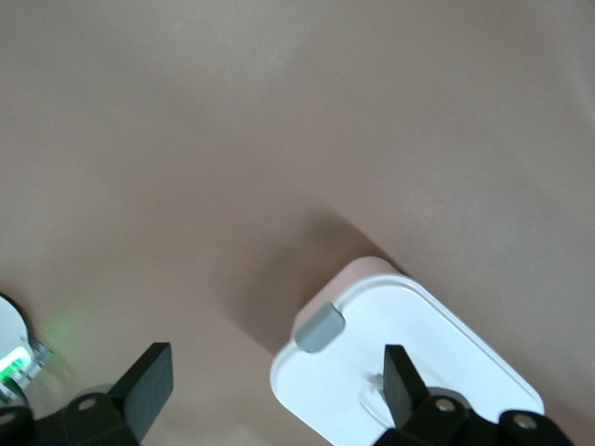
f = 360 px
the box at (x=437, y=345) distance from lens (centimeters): 42.9
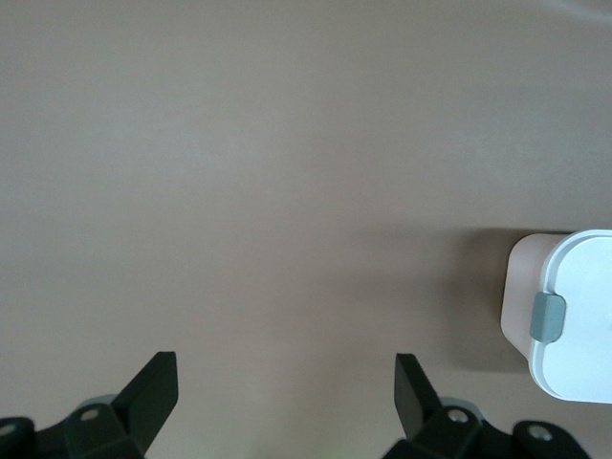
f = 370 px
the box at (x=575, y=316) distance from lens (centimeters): 48.2
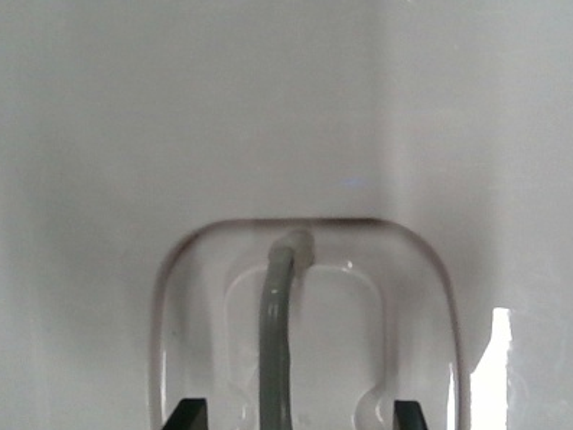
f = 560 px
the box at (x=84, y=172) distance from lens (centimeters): 17.1
